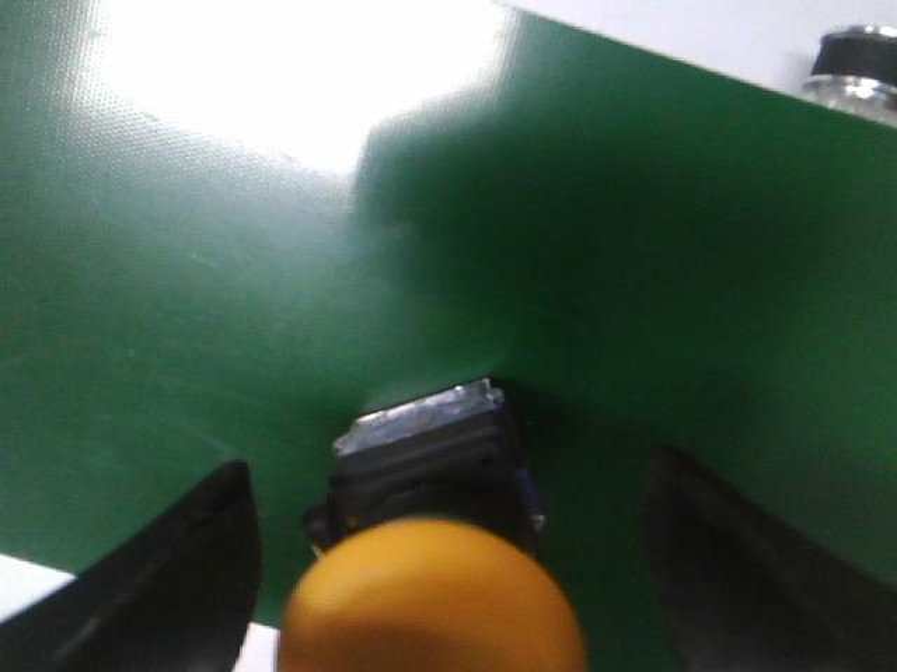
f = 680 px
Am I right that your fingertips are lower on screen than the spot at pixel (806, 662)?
No.
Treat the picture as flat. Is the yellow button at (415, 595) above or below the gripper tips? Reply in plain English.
The yellow button at (415, 595) appears below the gripper tips in the picture.
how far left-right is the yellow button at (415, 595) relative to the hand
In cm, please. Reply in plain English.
Looks like 0.6 cm to the left.
